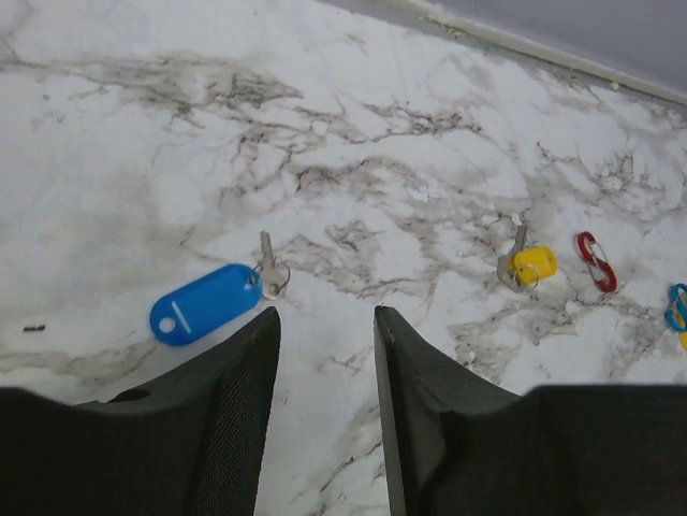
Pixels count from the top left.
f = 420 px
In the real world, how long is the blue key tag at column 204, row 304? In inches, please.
Approximately 1.9in
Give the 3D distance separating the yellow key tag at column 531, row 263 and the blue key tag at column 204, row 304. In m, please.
Approximately 0.211m
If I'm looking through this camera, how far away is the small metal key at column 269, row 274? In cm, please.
Approximately 19.7cm
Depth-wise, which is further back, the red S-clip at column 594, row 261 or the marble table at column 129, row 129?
The red S-clip
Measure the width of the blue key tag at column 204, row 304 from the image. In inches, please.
Approximately 0.9in
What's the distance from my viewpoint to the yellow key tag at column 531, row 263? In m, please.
Approximately 0.280m
